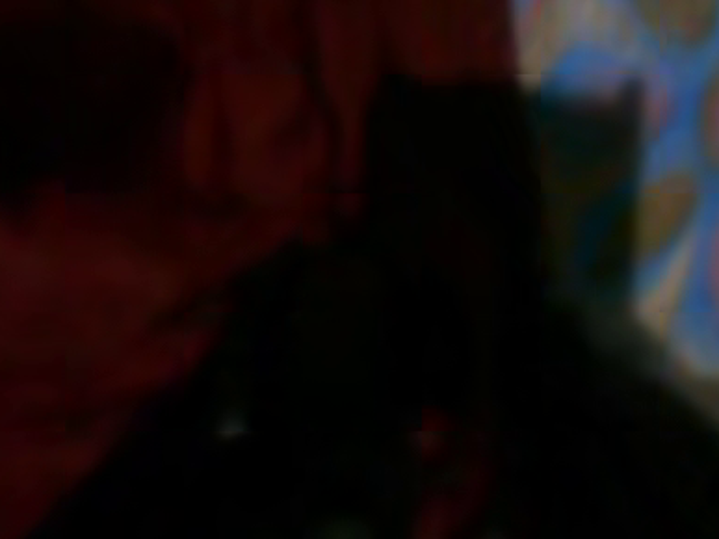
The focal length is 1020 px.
**How far is it from the spot at (116, 341) over to the spot at (521, 56)? In centimetres, please.**
Approx. 6.2 centimeters

**Tell me if the spot at (116, 341) is beyond 20 centimeters from the camera. True or false?**
False

**Can you estimate how far the spot at (196, 231) is from the spot at (480, 38)? In centimetres, please.**
Approx. 3.8 centimeters

**The spot at (521, 56) or the spot at (164, 192): which one is farther away from the camera?**
The spot at (521, 56)

**Less than 7 centimeters from the camera: is that where the spot at (480, 38) is? True or false?**
False

**Find the distance between the spot at (272, 112) and the spot at (164, 192). In centimetres, please.**
Approx. 1.4 centimeters

